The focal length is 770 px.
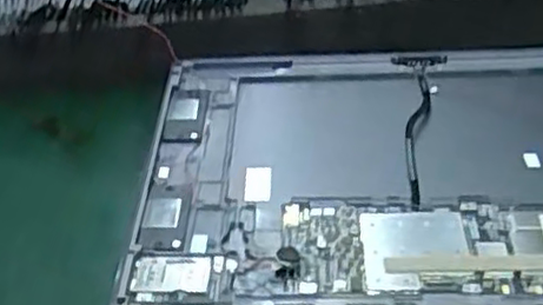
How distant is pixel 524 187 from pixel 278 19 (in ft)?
0.507

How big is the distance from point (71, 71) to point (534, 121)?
0.784 feet

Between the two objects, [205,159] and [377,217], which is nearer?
[377,217]

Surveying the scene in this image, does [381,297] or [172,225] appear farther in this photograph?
[172,225]

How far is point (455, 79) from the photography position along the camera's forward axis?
1.274 feet

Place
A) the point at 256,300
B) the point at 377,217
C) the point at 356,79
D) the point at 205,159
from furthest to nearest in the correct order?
the point at 356,79, the point at 205,159, the point at 377,217, the point at 256,300

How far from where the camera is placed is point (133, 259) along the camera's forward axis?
295 millimetres

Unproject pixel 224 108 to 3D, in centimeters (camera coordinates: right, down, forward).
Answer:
(-2.3, -2.2, 37.6)

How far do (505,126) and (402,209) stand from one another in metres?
0.086

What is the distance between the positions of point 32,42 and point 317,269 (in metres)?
0.208

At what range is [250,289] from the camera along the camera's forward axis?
0.932 feet

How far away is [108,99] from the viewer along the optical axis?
16.00 inches

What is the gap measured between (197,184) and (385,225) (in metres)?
0.082

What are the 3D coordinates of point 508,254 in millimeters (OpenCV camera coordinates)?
(86, 37, 290)

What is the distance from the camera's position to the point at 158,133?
1.164 ft

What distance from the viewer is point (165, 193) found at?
326mm

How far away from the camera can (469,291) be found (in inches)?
11.00

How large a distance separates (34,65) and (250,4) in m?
0.123

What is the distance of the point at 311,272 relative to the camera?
28.9 cm

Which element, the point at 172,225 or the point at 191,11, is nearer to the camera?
the point at 172,225

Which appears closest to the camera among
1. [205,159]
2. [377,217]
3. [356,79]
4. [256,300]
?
[256,300]

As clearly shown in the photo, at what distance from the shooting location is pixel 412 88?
38.6 centimetres

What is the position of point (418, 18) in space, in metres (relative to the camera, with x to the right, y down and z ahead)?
(0.080, -0.073, 0.417)
